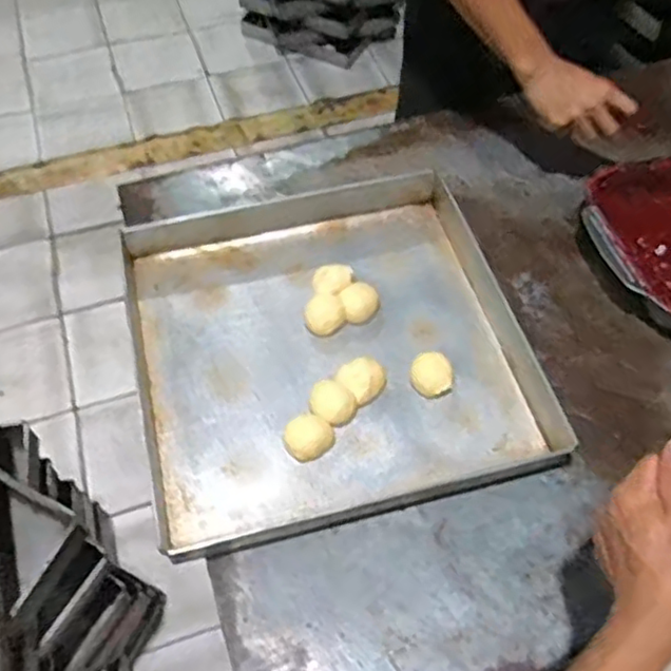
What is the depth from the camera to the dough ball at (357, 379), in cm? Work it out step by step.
Edge pixels: (346, 362), (375, 398)
Physical span across the line of sight: about 5.6 cm
Span in pixels = sqrt((375 - 346)^2 + (398 - 362)^2) = 46 px
Focal length: about 670 px
Distance = focal length * physical span / span in pixels = 670 * 5.6 / 46 = 81.6 cm
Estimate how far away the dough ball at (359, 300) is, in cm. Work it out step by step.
Edge pixels: (358, 281), (358, 325)
Physical span across the line of sight: about 5.8 cm
Span in pixels = 325 - 281 = 44 px
Distance = focal length * physical span / span in pixels = 670 * 5.8 / 44 = 88.3 cm
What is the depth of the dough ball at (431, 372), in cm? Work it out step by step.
Edge pixels: (431, 351), (431, 398)
Physical span across the line of sight: about 5.8 cm
Span in pixels = 398 - 351 = 47 px
Distance = focal length * physical span / span in pixels = 670 * 5.8 / 47 = 82.7 cm
